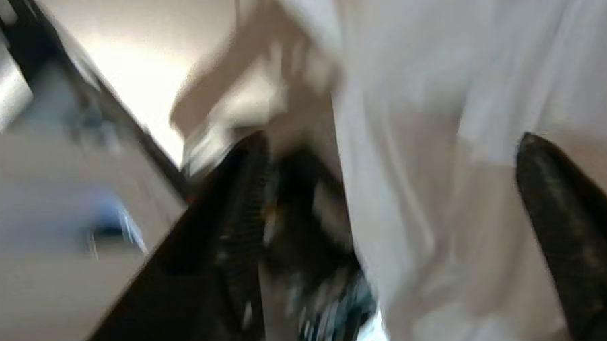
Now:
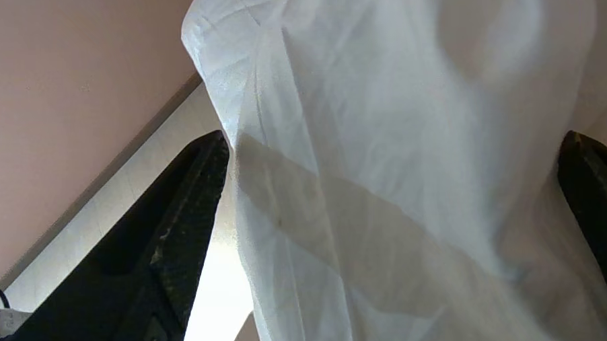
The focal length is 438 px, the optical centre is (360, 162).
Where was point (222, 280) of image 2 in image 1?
[154, 64]
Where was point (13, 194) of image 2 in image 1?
out of view
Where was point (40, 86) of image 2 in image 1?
out of view
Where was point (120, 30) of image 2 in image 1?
out of view
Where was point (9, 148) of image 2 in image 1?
out of view
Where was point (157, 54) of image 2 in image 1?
out of view
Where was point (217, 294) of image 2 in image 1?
[151, 79]
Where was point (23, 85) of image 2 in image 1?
out of view
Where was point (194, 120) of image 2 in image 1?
out of view
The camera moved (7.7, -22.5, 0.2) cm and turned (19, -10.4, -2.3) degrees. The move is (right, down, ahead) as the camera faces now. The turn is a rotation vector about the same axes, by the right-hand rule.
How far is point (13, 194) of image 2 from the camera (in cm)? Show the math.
Same point in image 1: out of view, so can't triangulate
Depth ≈ 165.8 cm
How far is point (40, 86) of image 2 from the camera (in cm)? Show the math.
Same point in image 1: out of view, so can't triangulate
Depth ≈ 147.3 cm
